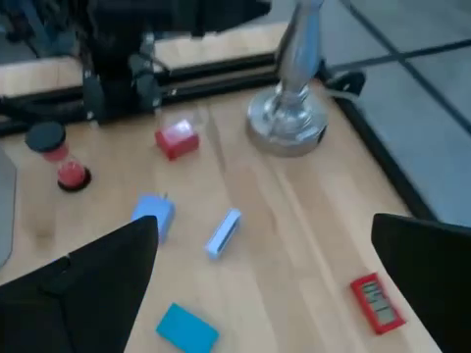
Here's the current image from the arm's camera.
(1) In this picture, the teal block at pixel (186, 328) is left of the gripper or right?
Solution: The lateral correction needed for the teal block at pixel (186, 328) is to the left.
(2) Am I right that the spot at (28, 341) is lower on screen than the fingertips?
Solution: Yes.
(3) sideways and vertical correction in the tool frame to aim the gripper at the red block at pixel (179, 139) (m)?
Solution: The in-plane displacement from the gripper axis to the red block at pixel (179, 139) amounts to 0.102m to the left and 0.064m down.
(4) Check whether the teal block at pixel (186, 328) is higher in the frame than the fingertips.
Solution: No.
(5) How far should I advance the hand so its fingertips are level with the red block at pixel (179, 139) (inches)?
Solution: Along the tool axis, the red block at pixel (179, 139) sits beyond the tool tip by 14.7in.
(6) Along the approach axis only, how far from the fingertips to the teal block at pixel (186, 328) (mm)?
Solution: Along where the gripper points, the separation between its tips and the teal block at pixel (186, 328) is 168mm.
